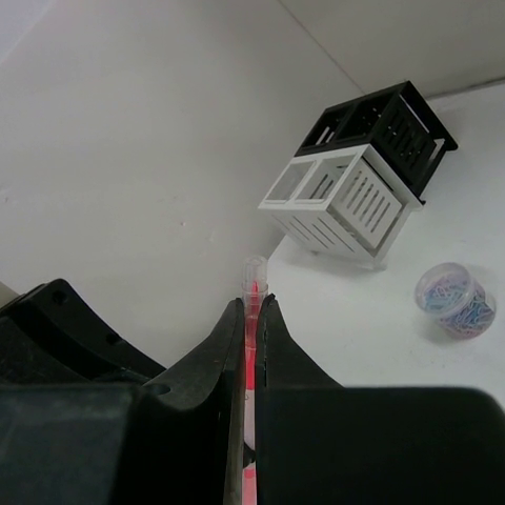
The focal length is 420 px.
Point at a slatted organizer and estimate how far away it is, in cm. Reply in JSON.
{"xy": [351, 184], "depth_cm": 52.3}
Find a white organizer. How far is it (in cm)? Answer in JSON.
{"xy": [340, 209], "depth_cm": 51.9}
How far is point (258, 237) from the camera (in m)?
0.850
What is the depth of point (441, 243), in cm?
51.1
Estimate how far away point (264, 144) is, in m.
0.829
